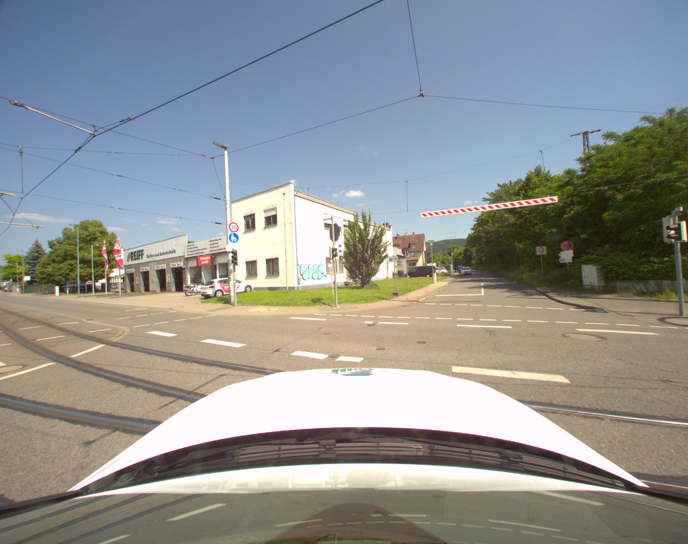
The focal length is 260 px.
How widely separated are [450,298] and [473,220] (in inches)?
2340

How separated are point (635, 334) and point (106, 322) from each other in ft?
58.8

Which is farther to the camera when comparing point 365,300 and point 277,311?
point 365,300

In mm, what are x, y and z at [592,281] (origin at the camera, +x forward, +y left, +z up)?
(13325, -12606, -586)

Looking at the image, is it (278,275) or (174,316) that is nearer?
(174,316)

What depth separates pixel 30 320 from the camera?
40.2ft

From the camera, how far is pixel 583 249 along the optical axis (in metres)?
16.4

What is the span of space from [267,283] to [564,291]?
20.6m

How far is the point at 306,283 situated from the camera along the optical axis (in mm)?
22149

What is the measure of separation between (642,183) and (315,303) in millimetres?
15859

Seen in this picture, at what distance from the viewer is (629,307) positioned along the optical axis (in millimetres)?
9351

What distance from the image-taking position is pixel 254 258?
23.5 meters

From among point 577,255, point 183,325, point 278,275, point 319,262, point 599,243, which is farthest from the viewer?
point 319,262

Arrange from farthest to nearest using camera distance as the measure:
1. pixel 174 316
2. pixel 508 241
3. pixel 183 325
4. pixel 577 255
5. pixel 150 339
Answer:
1. pixel 508 241
2. pixel 577 255
3. pixel 174 316
4. pixel 183 325
5. pixel 150 339

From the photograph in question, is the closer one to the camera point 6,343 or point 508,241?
point 6,343

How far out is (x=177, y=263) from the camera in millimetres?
31092

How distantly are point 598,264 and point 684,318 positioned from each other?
576 centimetres

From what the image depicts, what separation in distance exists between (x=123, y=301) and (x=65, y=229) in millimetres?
45236

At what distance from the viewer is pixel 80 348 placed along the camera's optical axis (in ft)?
21.3

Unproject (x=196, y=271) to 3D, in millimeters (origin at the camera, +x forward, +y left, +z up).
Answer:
(30230, 17854, -134)

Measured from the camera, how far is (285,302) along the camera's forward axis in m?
13.8

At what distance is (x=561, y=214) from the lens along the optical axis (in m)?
18.0

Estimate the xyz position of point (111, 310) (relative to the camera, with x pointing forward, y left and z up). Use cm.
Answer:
(1626, 1499, -252)
